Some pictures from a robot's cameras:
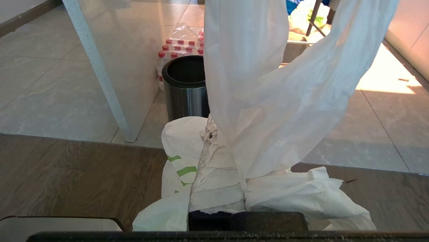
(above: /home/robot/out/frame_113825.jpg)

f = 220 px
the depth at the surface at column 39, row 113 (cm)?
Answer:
103.6 cm.
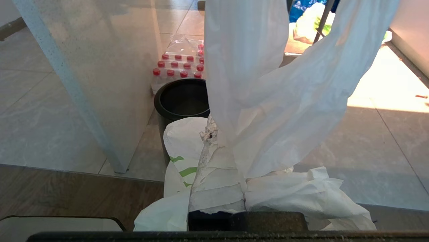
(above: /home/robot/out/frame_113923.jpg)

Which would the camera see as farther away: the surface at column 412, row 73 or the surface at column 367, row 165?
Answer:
The surface at column 412, row 73.
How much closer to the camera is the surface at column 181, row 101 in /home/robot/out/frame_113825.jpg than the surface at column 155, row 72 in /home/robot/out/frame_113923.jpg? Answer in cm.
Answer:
19.1 cm.
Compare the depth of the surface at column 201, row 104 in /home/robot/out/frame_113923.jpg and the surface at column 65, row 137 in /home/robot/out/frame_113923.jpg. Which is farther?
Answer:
The surface at column 65, row 137 in /home/robot/out/frame_113923.jpg.
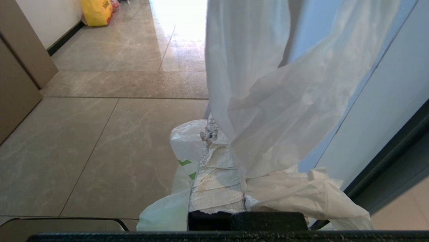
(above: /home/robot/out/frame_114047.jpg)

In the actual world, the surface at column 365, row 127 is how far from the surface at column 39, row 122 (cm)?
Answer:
126.2 cm.
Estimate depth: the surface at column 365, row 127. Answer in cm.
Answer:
33.2 cm.
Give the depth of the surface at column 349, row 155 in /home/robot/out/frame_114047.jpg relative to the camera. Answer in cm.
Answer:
38.4 cm.
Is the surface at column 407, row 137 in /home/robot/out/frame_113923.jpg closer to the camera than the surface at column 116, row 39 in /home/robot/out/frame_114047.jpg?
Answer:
Yes.
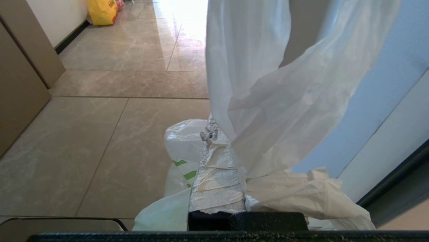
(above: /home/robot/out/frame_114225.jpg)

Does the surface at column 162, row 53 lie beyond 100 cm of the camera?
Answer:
Yes.
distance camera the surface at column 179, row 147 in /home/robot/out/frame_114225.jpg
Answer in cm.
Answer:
26.7 cm.
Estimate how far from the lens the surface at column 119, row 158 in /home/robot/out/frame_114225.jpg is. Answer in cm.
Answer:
87.7 cm.
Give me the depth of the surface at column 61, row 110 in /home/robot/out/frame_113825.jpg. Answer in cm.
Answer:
105.4 cm.
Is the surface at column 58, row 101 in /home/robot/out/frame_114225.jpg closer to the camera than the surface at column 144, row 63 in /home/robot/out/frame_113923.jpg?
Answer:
No.
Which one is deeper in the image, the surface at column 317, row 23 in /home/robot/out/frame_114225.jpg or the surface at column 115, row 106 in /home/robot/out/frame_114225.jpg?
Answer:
The surface at column 115, row 106 in /home/robot/out/frame_114225.jpg.
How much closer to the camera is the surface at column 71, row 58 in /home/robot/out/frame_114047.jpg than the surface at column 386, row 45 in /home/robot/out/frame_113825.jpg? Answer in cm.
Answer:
21.7 cm.
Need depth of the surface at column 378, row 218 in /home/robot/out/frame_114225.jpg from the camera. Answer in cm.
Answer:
47.4 cm.
